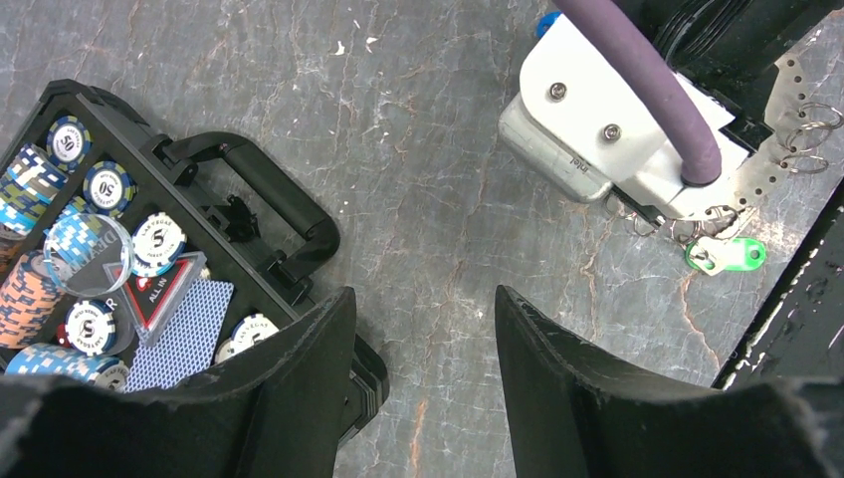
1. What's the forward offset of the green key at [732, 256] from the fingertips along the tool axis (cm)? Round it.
I'd say 9 cm.
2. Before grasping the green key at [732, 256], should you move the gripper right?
yep
